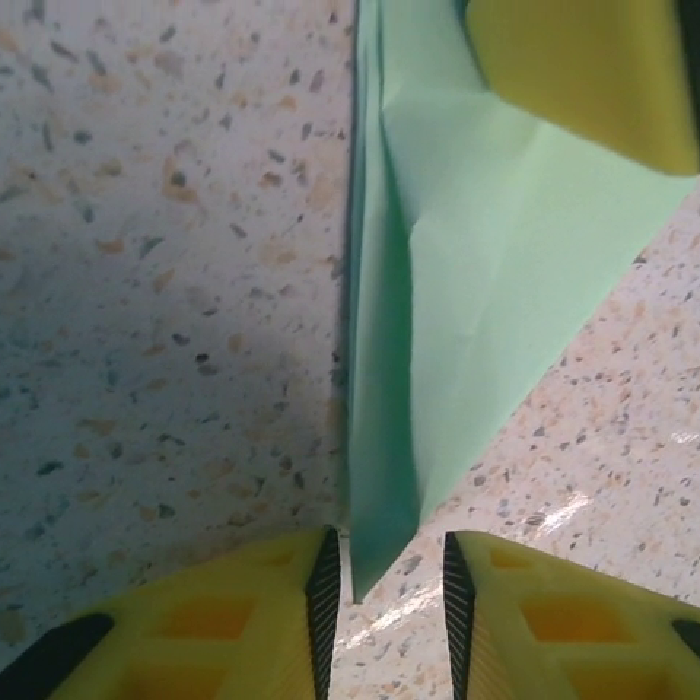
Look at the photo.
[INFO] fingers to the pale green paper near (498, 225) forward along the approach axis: 1.3 in
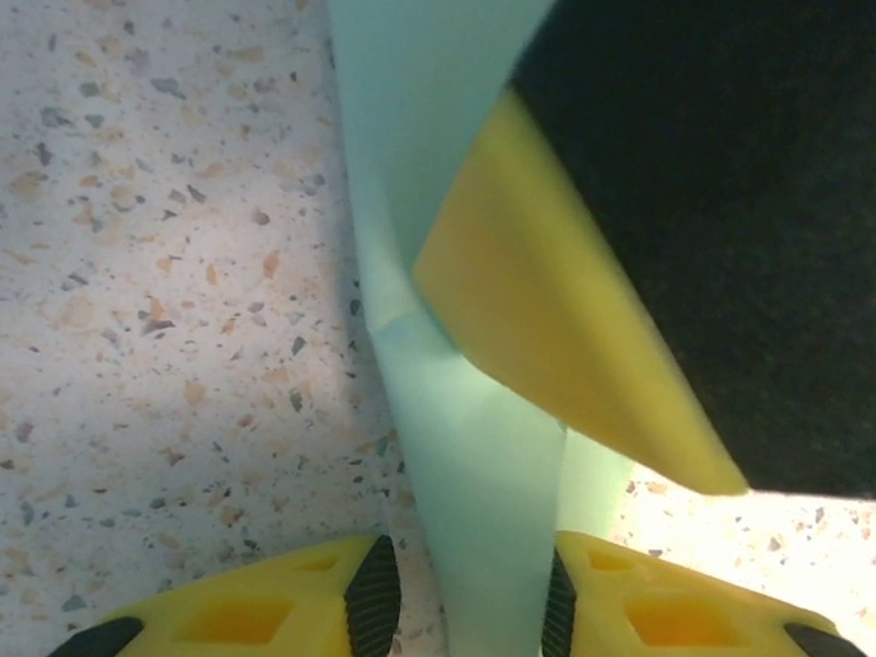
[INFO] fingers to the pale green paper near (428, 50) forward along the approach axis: 1.1 in
